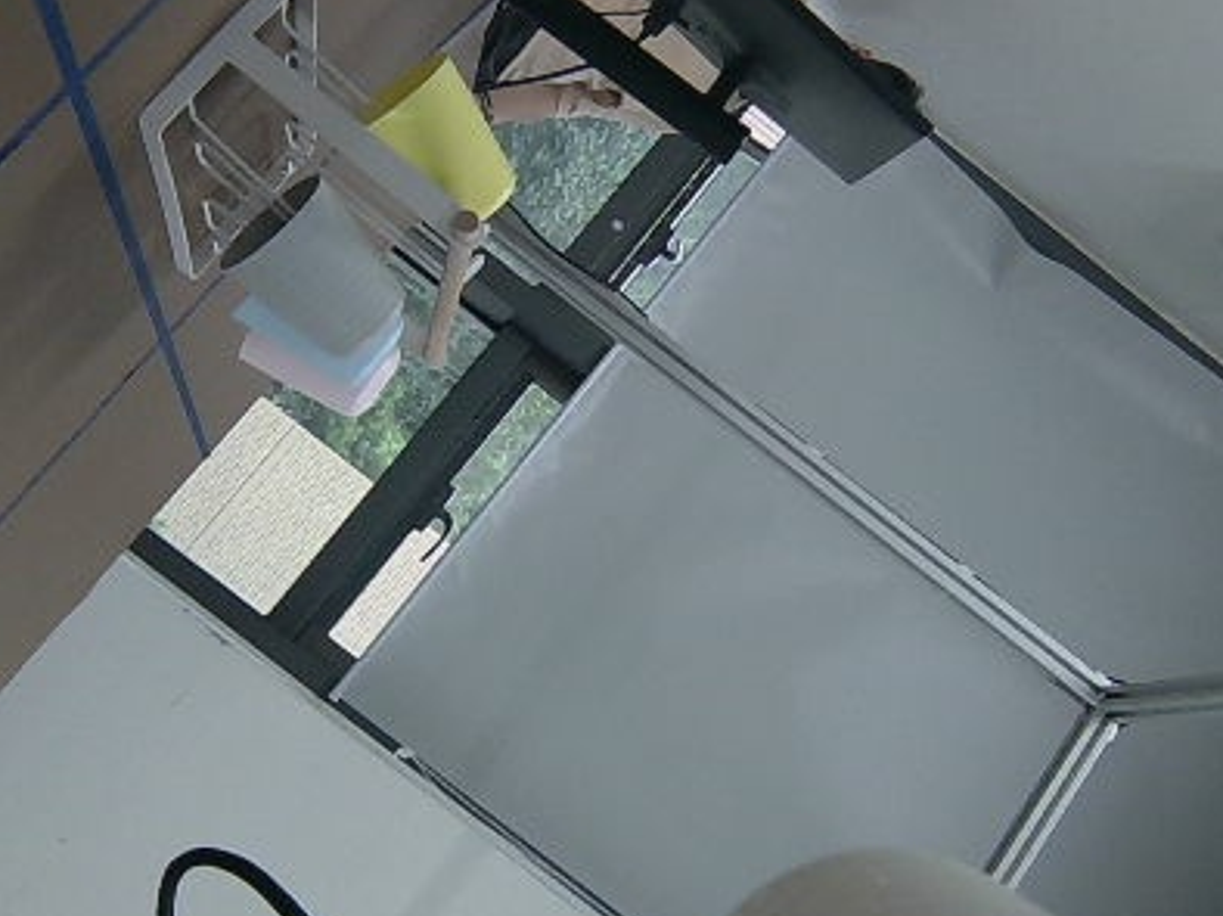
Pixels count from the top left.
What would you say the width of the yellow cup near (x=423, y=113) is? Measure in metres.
0.050 metres
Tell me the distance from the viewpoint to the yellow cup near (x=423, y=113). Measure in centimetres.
80.1 centimetres
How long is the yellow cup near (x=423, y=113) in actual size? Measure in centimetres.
8.7 centimetres
